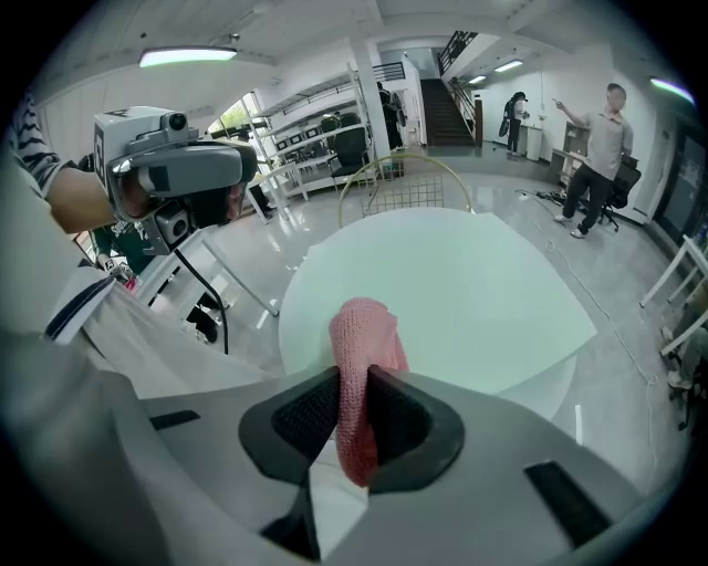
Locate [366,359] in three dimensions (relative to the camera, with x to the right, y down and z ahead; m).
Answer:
(0.007, 0.048, 0.101)

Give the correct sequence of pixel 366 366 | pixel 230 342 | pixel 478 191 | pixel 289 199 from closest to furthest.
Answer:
pixel 366 366
pixel 230 342
pixel 478 191
pixel 289 199

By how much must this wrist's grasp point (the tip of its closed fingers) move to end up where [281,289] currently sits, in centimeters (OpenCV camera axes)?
(-64.7, -1.8, 130.8)

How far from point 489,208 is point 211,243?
250.1cm

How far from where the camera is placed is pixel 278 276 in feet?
5.051

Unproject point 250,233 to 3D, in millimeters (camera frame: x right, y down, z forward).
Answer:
(-1816, -894, 2561)

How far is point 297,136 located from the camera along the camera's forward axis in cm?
223.0

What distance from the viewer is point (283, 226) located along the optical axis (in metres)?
2.315

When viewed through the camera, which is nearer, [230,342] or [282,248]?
[230,342]

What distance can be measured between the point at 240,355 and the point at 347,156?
9.049 feet

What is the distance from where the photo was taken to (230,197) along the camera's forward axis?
117 mm

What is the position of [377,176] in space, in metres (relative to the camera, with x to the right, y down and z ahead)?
(0.415, -1.994, 2.725)

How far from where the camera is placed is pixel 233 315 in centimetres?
130.4

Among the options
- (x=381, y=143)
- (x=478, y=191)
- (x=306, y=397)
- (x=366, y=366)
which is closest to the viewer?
(x=306, y=397)

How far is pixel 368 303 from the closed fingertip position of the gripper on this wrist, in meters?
0.046

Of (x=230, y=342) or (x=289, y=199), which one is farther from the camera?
(x=289, y=199)

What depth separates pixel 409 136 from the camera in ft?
11.167

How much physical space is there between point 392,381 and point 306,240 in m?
1.933

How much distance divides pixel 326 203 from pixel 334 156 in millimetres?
735

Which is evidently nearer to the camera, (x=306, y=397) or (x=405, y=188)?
(x=306, y=397)

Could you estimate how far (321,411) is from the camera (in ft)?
0.266

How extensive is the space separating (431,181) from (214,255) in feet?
9.532

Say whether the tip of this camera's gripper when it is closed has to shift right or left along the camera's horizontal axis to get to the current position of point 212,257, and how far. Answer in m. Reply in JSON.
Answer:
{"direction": "left", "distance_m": 0.745}

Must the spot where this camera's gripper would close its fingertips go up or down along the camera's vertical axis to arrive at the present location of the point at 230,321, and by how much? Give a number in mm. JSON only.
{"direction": "down", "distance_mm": 268}

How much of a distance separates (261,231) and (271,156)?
1.619m

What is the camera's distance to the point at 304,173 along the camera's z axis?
3.360 meters

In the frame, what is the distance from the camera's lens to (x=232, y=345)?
110.6cm
